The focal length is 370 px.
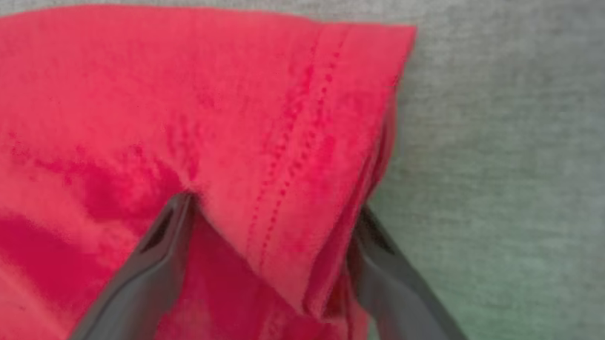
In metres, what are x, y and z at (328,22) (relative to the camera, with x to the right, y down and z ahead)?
(0.006, -0.037, 0.093)

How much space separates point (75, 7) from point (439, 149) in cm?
11.1

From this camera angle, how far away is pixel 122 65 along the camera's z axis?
0.329ft

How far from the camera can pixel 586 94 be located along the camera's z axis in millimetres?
83

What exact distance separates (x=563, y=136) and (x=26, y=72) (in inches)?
5.92

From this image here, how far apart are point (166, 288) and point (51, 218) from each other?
0.066m

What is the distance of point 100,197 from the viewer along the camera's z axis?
0.357 feet

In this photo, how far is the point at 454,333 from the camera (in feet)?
0.221

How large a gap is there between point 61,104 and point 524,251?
0.444 feet

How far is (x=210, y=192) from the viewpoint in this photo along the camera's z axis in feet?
0.314

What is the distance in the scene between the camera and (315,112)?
0.282 feet

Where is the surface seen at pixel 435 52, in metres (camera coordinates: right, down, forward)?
(0.030, -0.027, 0.088)

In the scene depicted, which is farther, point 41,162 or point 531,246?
point 41,162

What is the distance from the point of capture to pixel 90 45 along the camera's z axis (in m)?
0.102

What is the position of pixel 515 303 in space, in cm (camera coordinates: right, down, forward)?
(5.1, 3.2, 9.1)

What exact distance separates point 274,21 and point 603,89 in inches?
2.91

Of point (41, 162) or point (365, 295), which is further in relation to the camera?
point (41, 162)

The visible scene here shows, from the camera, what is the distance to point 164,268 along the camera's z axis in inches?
3.03

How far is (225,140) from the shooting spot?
9.4 cm

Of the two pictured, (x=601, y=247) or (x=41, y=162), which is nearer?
(x=601, y=247)
